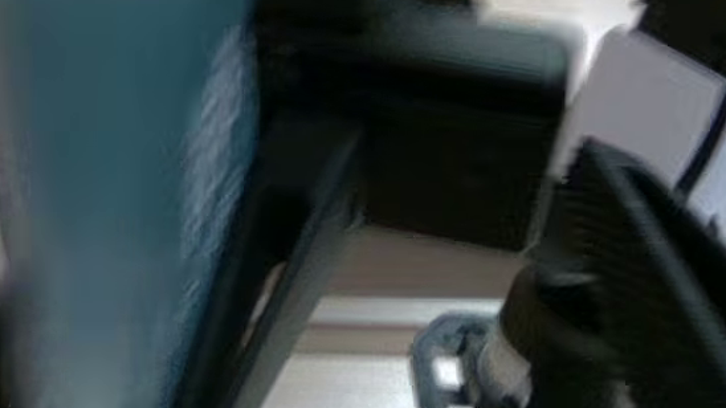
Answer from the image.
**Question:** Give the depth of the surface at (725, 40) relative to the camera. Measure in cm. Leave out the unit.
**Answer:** 38.5

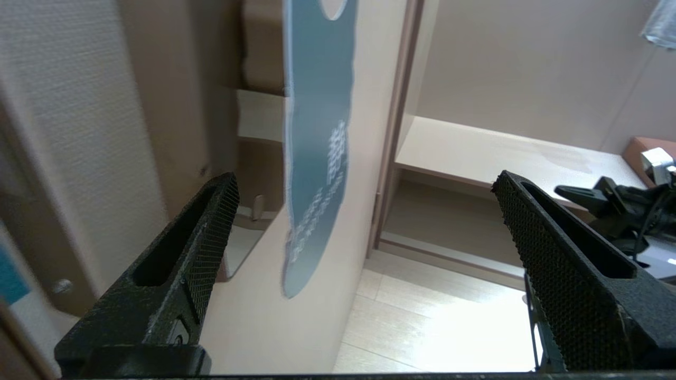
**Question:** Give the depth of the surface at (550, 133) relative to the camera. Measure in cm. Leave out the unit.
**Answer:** 144.9

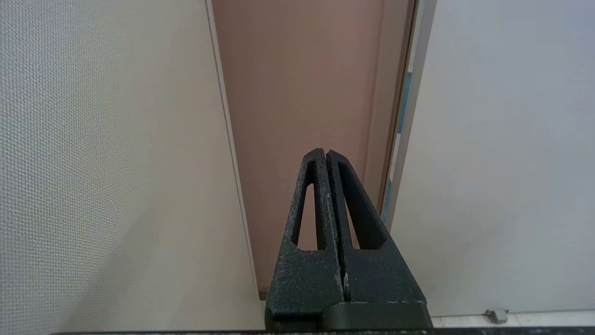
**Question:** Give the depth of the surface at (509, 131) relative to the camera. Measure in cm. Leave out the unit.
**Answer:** 48.1

